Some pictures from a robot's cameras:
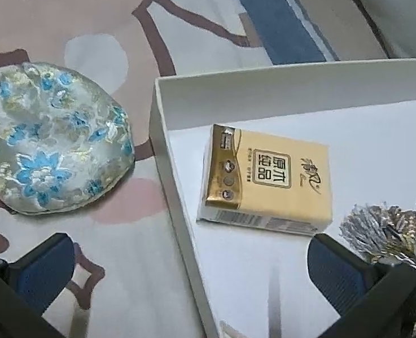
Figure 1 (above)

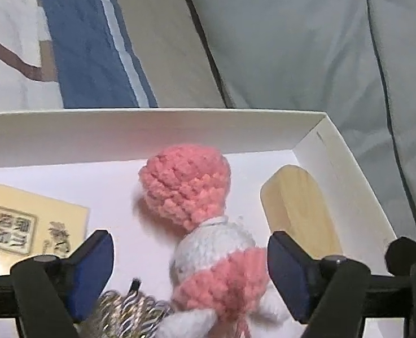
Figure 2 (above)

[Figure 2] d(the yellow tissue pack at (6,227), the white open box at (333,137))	25 cm
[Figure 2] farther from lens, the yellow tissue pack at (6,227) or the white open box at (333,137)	The white open box
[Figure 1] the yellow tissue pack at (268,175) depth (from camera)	23 cm
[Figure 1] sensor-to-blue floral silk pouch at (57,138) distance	22 cm
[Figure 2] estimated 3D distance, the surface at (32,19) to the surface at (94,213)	16 cm
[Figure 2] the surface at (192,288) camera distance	21 cm
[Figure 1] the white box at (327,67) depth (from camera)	27 cm
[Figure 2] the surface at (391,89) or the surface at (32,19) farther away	The surface at (391,89)
